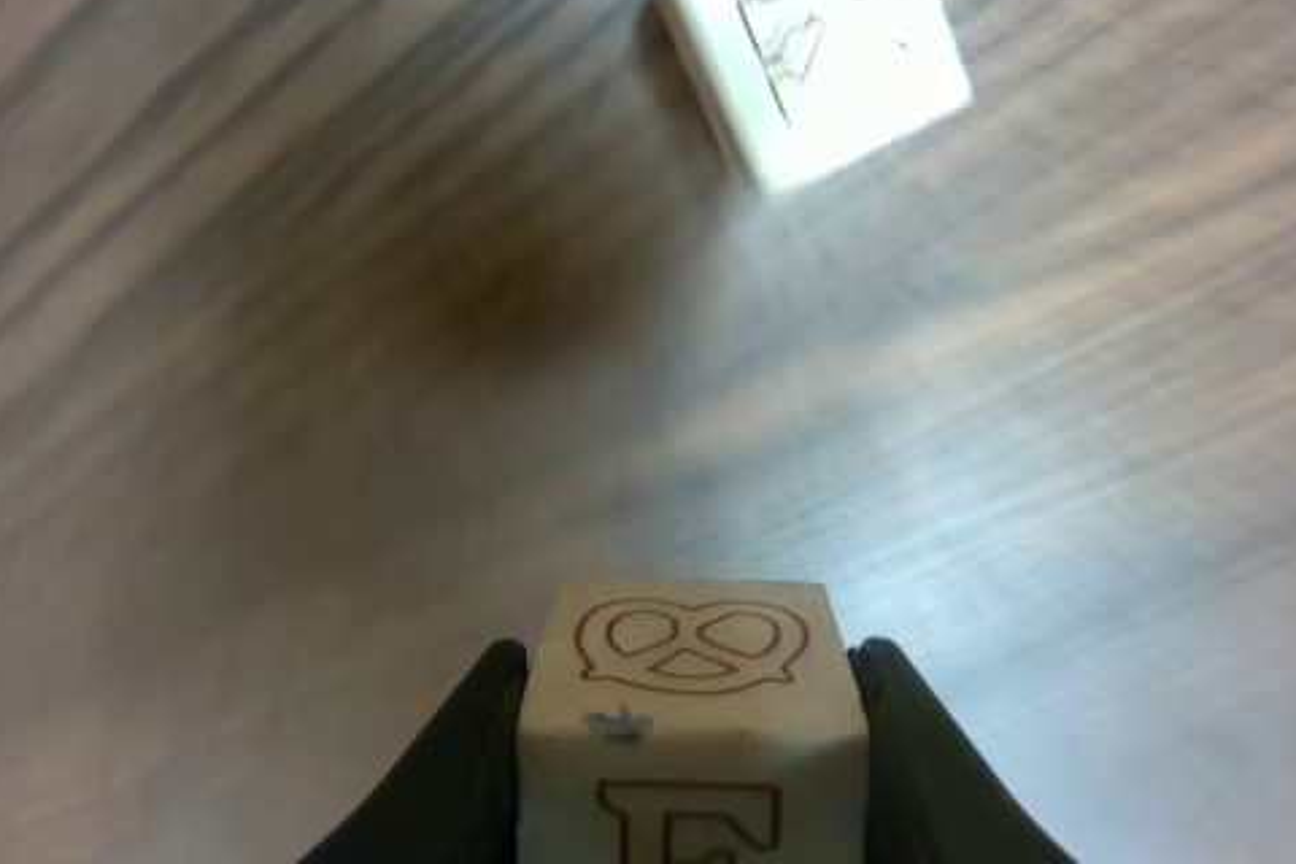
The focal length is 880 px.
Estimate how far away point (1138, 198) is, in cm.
14.2
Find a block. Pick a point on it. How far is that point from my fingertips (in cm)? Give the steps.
Where the fingertips would meet: pixel (668, 691), depth ≈ 9.5 cm
Block: pixel (689, 714), depth ≈ 7.7 cm
Forward = object depth - fingertip depth = 7.7 - 9.5 = -1.8 cm
Right of the fingertips ≈ 0.2 cm
Down from the fingertips ≈ -0.4 cm
Total distance = √(forward² + right² + down²) = √((-1.8)² + 0.2² + (-0.4)²) = 1.9 cm
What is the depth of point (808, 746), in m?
0.075
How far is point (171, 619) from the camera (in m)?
0.156
